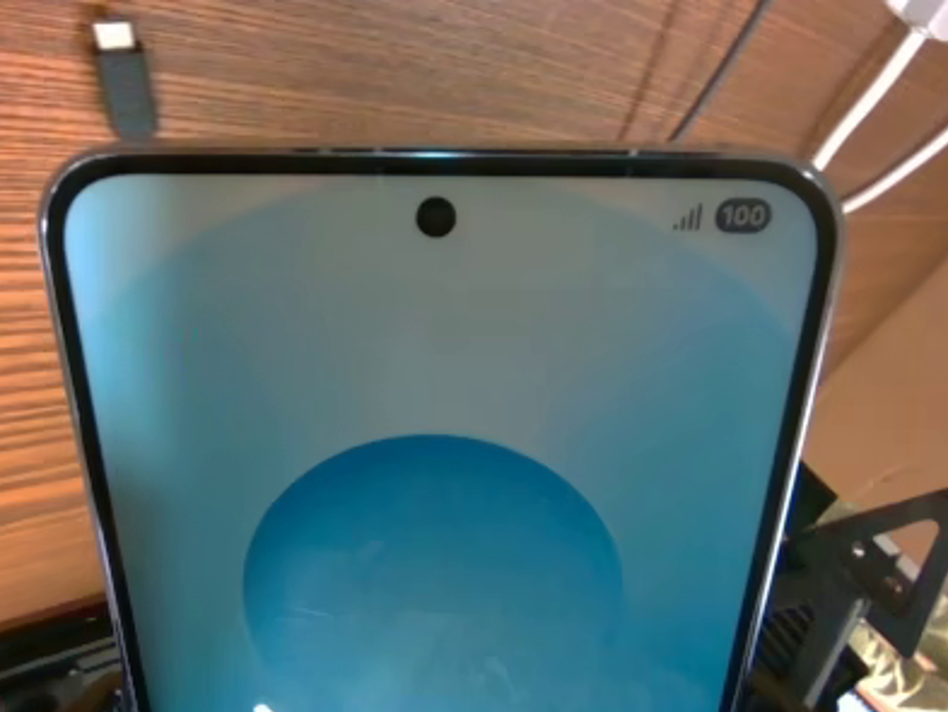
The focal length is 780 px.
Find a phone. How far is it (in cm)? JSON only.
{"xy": [442, 360], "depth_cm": 7.4}
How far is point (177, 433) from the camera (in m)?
0.077
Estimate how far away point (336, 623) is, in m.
0.086
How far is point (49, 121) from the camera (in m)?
0.193
